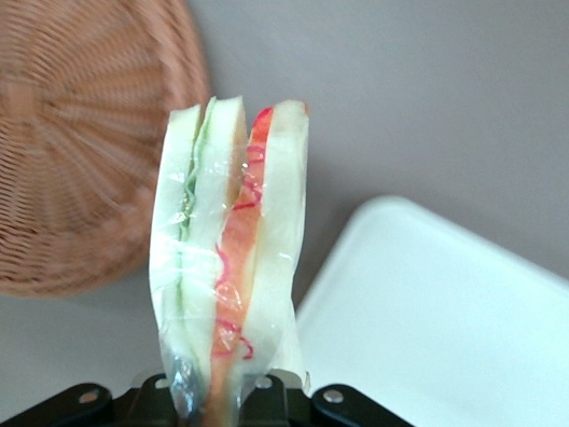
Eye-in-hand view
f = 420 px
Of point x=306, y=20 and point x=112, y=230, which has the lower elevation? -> Of point x=306, y=20 and point x=112, y=230, point x=306, y=20 is lower.
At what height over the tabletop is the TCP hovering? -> To bring its tips level with the tabletop, the hand must descend 0.189 metres.
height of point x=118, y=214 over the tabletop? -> Relative to the tabletop, the height of point x=118, y=214 is 0.015 metres.
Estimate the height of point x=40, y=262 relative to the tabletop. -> Point x=40, y=262 is 0.032 metres above the tabletop.
